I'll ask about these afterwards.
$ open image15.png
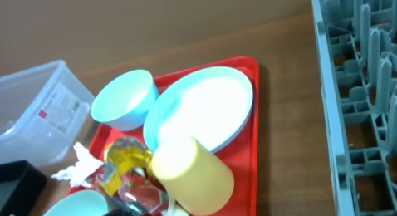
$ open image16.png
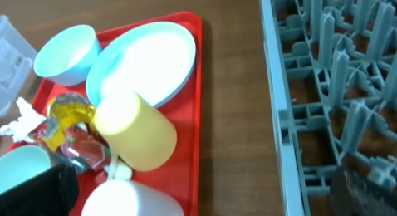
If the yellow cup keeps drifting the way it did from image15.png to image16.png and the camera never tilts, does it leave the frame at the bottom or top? top
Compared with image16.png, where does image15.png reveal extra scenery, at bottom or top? top
